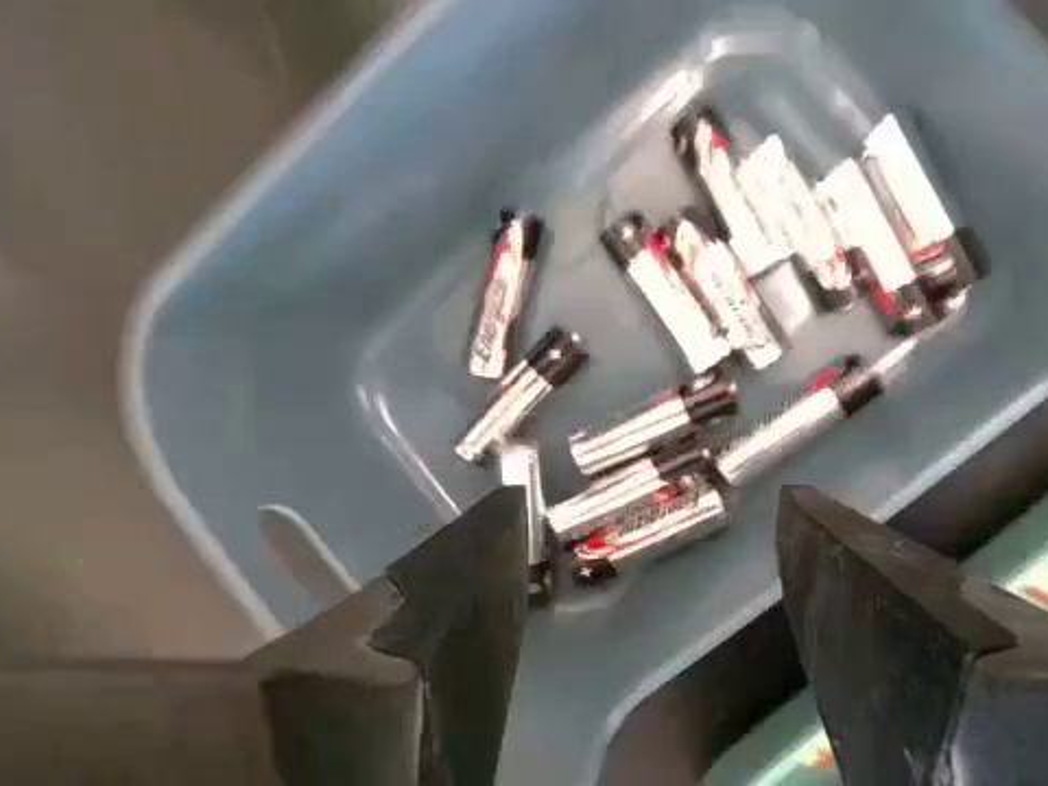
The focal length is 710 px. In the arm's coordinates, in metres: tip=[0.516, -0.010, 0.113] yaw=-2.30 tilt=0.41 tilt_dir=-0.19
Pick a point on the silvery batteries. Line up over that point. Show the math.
Silvery batteries: pixel (706, 415)
Spot straight below the gripper: (680, 465)
Offset right in the image ≈ 0.006 m
Offset up in the image ≈ 0.013 m
Image right, in the arm's axes = (cos(yaw), sin(yaw)) = (cos(-2.30), sin(-2.30)) = (-0.666, -0.746)
Image up, in the arm's axes = (-sin(yaw), cos(yaw)) = (0.746, -0.666)
Move = offset right × image right + offset up × image up = 0.006 × (-0.666, -0.746) + 0.013 × (0.746, -0.666) = (0.006, -0.013) m
New position = tip + move = (0.516, -0.010) + (0.006, -0.013) = (0.522, -0.023) m
Distance to move = √(0.006² + (-0.013)²) = 0.014 m
Already lined up (within 0.02 m)? 0.014 < 0.02, so yes
